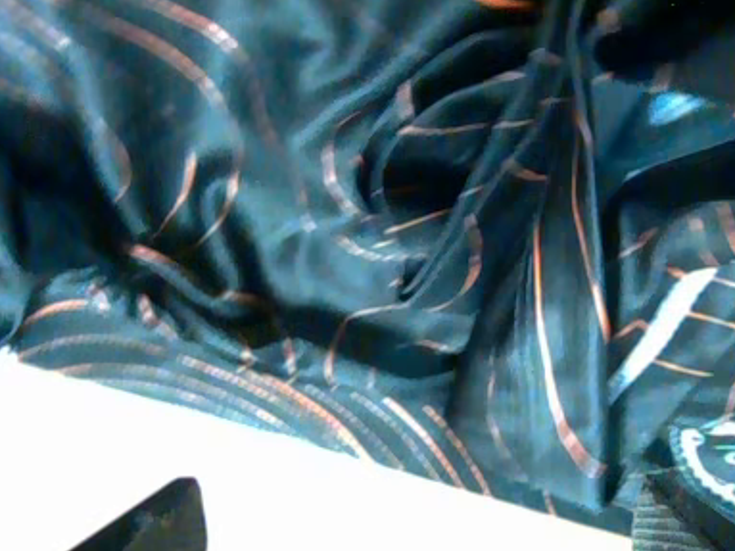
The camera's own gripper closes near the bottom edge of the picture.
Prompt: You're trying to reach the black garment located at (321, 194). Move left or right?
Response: Left.

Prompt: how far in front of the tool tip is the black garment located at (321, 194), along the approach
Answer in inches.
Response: Approximately 2.9 inches.

